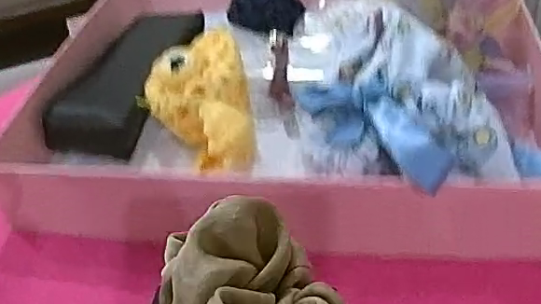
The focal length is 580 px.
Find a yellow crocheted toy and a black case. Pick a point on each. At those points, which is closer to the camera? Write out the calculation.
Yellow crocheted toy: at (207, 102), depth: about 27.5 cm
Black case: at (109, 102), depth: about 31.6 cm
Comparison: 27.5 < 31.6
Closer to the camera: yellow crocheted toy
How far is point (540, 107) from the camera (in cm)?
26.9
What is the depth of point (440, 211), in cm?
22.0
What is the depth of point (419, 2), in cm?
29.6
